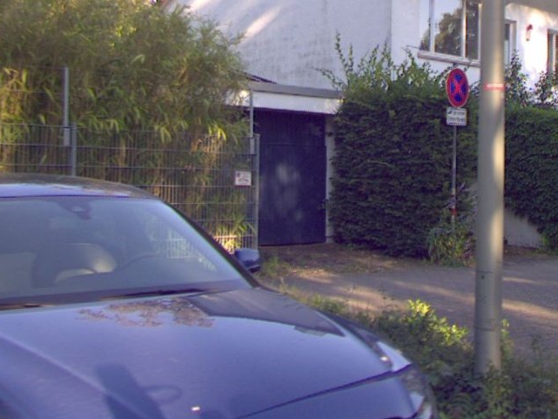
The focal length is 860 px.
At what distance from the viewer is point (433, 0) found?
19360 mm

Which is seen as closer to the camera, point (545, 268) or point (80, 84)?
point (80, 84)

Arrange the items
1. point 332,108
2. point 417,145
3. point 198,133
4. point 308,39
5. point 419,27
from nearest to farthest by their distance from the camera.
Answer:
point 198,133, point 417,145, point 332,108, point 419,27, point 308,39

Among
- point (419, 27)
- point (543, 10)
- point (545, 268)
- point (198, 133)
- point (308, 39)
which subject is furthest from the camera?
point (543, 10)

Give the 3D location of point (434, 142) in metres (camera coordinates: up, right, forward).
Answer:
(1.00, 2.39, 13.10)

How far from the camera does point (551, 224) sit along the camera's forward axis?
1507 centimetres

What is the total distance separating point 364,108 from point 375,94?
0.33m

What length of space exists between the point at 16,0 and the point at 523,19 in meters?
17.0

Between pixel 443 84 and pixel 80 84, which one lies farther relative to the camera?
pixel 443 84

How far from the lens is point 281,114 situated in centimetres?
1453

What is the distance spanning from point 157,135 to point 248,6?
12584mm

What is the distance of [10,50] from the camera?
30.1ft

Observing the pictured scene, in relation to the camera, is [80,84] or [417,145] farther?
[417,145]

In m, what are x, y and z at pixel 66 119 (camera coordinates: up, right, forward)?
(0.93, -2.25, 9.32)

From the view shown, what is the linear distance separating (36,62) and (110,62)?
41.1 inches

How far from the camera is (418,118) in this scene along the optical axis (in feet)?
44.1

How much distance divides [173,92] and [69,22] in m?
1.41

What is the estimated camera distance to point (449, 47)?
880 inches

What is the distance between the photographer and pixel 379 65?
557 inches

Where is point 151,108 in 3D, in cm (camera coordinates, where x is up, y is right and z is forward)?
(118, -153, 1051)

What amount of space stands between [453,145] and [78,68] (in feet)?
19.9

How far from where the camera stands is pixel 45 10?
9.27 m

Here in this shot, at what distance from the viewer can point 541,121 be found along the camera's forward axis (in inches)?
594
